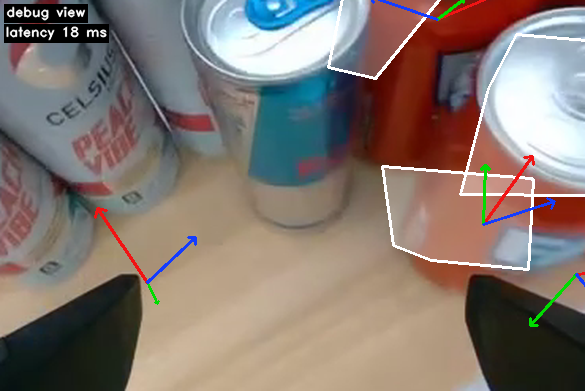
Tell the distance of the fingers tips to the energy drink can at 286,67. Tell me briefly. The separation between the fingertips and the energy drink can at 286,67 measures 6.1 cm.
